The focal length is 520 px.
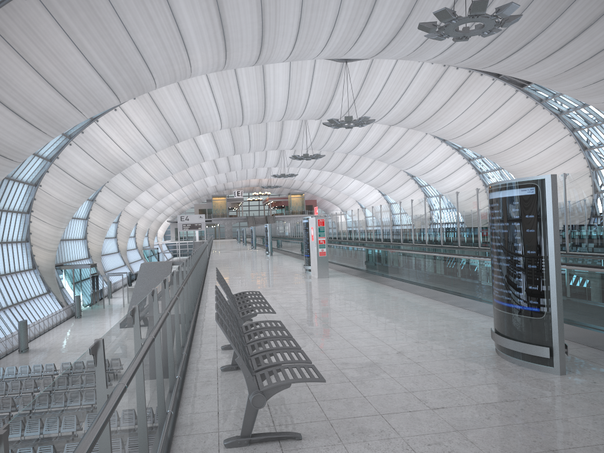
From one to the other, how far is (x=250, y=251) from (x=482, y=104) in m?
23.8

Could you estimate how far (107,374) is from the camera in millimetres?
2248

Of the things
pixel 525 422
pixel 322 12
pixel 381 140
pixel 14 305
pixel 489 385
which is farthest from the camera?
pixel 381 140

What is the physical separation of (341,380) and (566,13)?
93.8ft

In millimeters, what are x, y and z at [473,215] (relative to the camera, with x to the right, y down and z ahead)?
(3859, -245, 11739)

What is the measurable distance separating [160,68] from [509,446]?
2679 cm

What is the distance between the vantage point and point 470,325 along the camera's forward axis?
291 inches

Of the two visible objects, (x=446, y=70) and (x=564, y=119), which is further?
(x=564, y=119)

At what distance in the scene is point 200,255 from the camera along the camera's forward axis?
547 inches

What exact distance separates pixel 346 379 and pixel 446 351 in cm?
155

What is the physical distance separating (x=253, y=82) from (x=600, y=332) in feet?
124

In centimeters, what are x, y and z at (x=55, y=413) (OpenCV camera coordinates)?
(-72, 54, 152)

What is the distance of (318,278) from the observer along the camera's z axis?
1540 cm

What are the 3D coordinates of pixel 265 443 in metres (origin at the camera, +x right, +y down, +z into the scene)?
(-0.25, 1.50, 3.61)

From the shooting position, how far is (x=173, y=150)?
58927mm

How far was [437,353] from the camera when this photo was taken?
594 cm

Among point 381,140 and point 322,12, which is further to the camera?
point 381,140

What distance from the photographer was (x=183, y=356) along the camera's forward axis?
18.8ft

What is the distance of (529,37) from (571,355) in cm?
2796

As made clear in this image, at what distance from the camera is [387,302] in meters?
9.96

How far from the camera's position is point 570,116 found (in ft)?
145

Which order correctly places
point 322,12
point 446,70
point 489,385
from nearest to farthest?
point 489,385 → point 322,12 → point 446,70

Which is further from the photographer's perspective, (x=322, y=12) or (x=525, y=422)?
(x=322, y=12)
